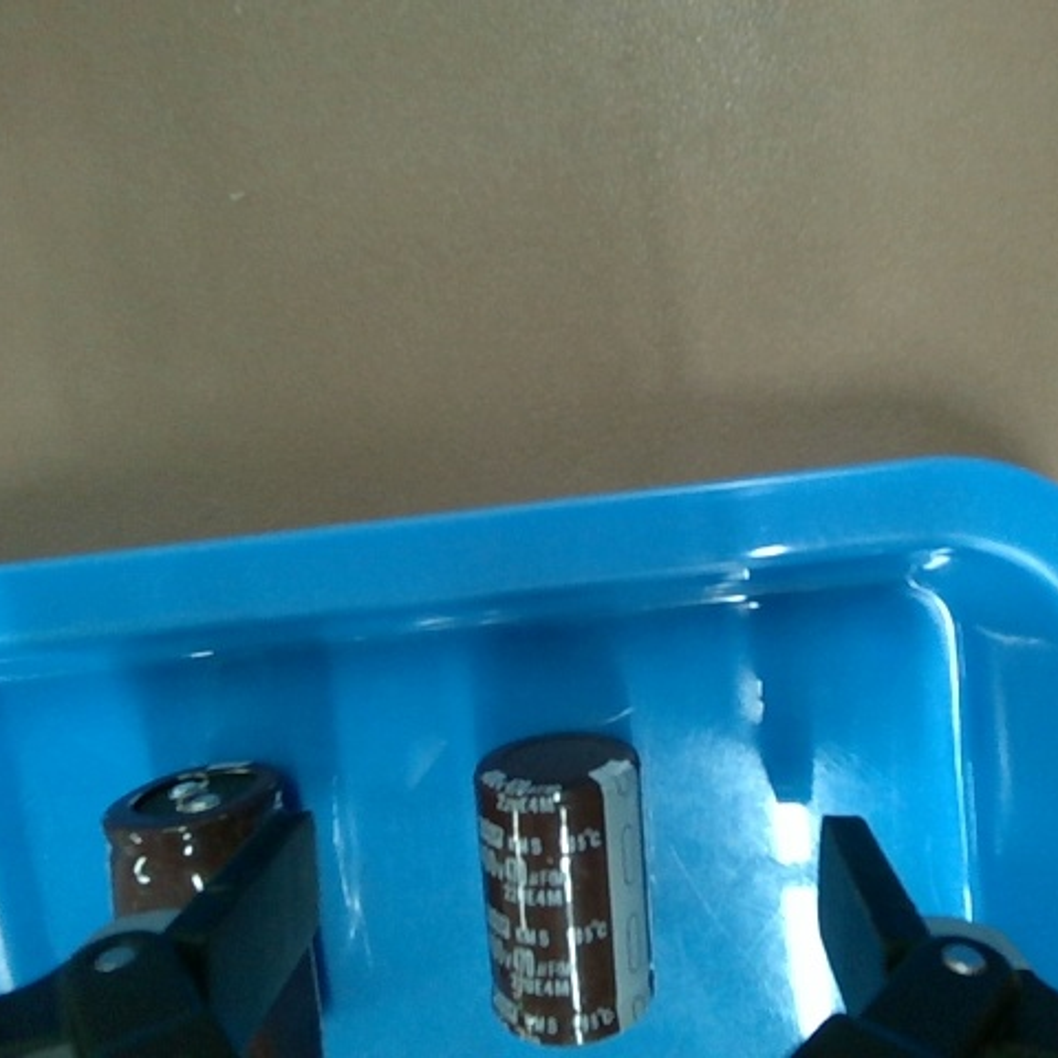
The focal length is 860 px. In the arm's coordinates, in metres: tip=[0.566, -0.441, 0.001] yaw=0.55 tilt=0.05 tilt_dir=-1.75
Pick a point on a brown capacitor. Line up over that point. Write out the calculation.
Brown capacitor: at (565, 884)
Spot straight below the gripper: (568, 861)
Error right in the image ≈ 0.001 m
Error up in the image ≈ 0.006 m (measured in the arm's xy plane; from this camera angle, the point appears below the landing spot)
Image right, in the arm's axes = (cos(yaw), sin(yaw)) = (cos(0.55), sin(0.55)) = (0.853, 0.523)
Image up, in the arm's axes = (-sin(yaw), cos(yaw)) = (-0.523, 0.853)
Move = error right × image right + error up × image up = 0.001 × (0.853, 0.523) + 0.006 × (-0.523, 0.853) = (-0.002, 0.006) m
Goal = tip + move = (0.566, -0.441) + (-0.002, 0.006) = (0.564, -0.435) m
Length of the move = √((-0.002)² + 0.006²) = 0.006 m
Lined up before the move (within 0.02 m)? 0.006 < 0.02, so yes
